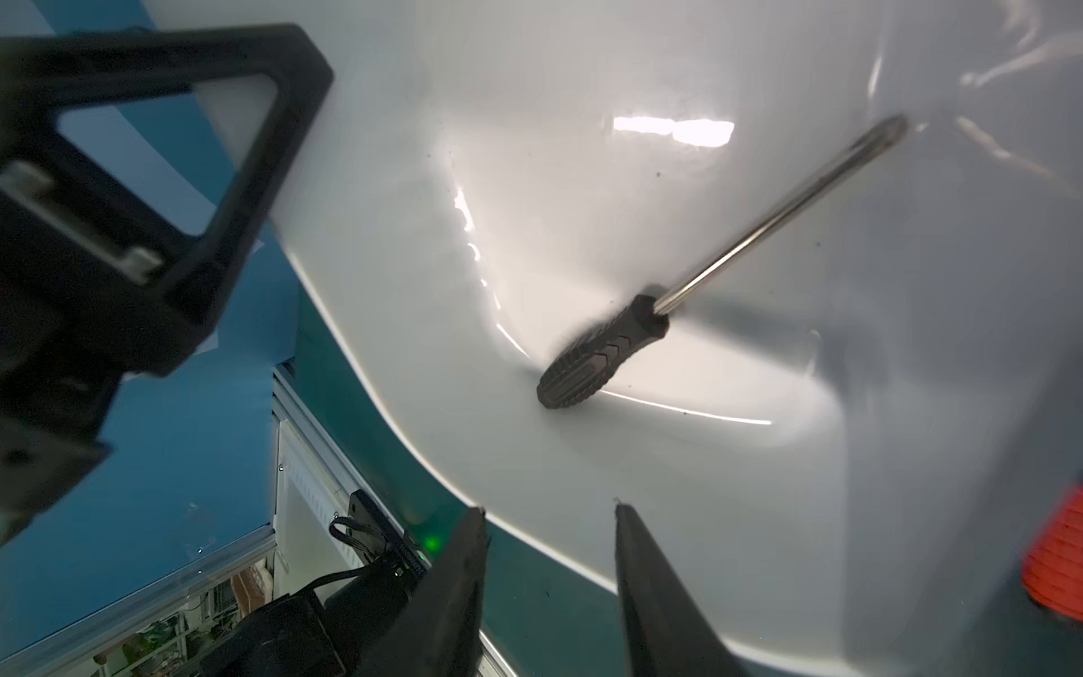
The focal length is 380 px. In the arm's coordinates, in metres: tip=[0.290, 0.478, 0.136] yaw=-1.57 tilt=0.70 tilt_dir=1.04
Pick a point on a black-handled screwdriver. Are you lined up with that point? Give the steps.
Black-handled screwdriver: pixel (581, 370)
Spot straight below the gripper: (651, 453)
Gap right in the image ≈ -0.027 m
Gap up in the image ≈ 0.028 m
Image right, in the arm's axes = (cos(yaw), sin(yaw)) = (cos(-1.57), sin(-1.57)) = (0.001, -1.000)
Image up, in the arm's axes = (-sin(yaw), cos(yaw)) = (1.000, 0.001)
Move = gap right × image right + gap up × image up = -0.027 × (0.001, -1.000) + 0.028 × (1.000, 0.001) = (0.028, 0.027) m
Goal = tip + move = (0.290, 0.478) + (0.028, 0.027) = (0.318, 0.505) m
Length of the move = √(0.028² + 0.027²) = 0.039 m
Lined up (within 0.02 m)? 0.039 ≥ 0.02, so no
